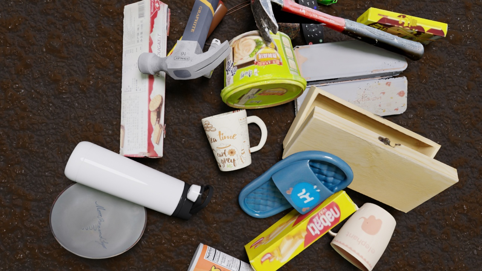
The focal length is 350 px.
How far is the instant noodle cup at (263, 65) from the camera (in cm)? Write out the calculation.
Edge pixels: (223, 80), (305, 80)
True size ≈ 14.1 cm
Apparent size = 305 - 223 = 82 px
Distance = focal length × true size / apparent size = 350 × 14.1 / 82 = 60.2 cm
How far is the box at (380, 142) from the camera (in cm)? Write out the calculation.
Edge pixels: (299, 109), (458, 182)
True size ≈ 30.4 cm
Apparent size = √((458 - 299)² + (182 - 109)²) = 175 px
Distance = focal length × true size / apparent size = 350 × 30.4 / 175 = 60.8 cm
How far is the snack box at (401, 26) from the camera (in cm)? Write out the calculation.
Edge pixels: (357, 17), (445, 36)
True size ≈ 16.9 cm
Apparent size = √((445 - 357)² + (36 - 17)²) = 90 px
Distance = focal length × true size / apparent size = 350 × 16.9 / 90 = 65.7 cm
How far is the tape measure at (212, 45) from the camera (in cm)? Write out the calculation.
Edge pixels: (217, 38), (206, 77)
True size ≈ 7.3 cm
Apparent size = √((217 - 206)² + (77 - 38)²) = 41 px
Distance = focal length × true size / apparent size = 350 × 7.3 / 41 = 62.3 cm
